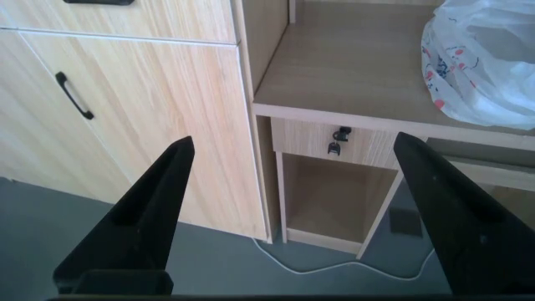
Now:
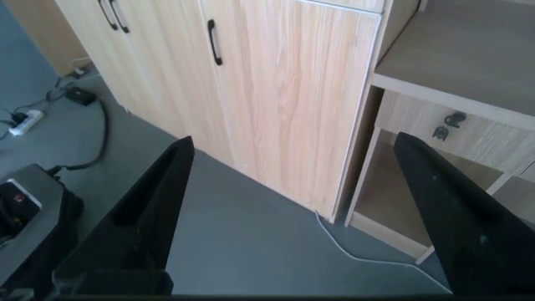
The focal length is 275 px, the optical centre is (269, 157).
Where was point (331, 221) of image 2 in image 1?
[269, 242]
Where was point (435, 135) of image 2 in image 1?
[329, 151]
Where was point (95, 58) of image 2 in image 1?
out of view
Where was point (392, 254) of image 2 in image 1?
[334, 257]
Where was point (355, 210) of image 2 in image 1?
[288, 227]
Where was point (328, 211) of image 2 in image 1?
[262, 234]
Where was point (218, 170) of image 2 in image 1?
hidden
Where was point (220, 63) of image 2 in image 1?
[91, 116]
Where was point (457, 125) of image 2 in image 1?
[345, 139]
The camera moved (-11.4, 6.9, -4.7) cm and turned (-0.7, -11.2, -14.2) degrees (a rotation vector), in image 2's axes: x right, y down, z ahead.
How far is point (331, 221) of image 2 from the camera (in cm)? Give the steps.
Match in image 1: (269, 242)
Lens distortion: small
Corrected for the turn = (269, 242) rotated by (0.7, 11.2, 14.2) degrees = (302, 243)
Shift in x = 302 - 331 = -29 px
Pixels from centre = 302 - 269 = 33 px
Depth = (focal length * move right - pixels from centre * move ahead) / shift = (275 * (-11.4) - 33 * (-4.7)) / (-29) = (-3135 - (-155.1)) / (-29) = -2979.9 / (-29) = 102.8 cm
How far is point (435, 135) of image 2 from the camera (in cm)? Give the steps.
Match in image 1: (329, 151)
Lens distortion: small
Corrected for the turn = (329, 151) rotated by (0.7, 11.2, 14.2) degrees = (388, 170)
Shift in x = 388 - 435 = -47 px
Pixels from centre = 388 - 269 = 119 px
Depth = (focal length * move right - pixels from centre * move ahead) / shift = (275 * (-11.4) - 119 * (-4.7)) / (-47) = (-3135 - (-559.3)) / (-47) = -2575.7 / (-47) = 54.8 cm
